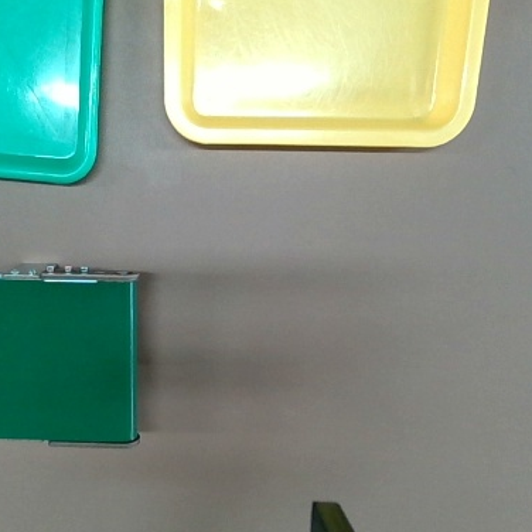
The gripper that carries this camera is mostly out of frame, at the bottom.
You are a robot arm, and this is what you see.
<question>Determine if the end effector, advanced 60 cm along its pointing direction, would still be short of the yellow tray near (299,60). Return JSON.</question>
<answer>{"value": false}</answer>
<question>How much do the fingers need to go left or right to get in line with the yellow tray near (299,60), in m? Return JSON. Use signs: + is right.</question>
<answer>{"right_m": 0.109}</answer>
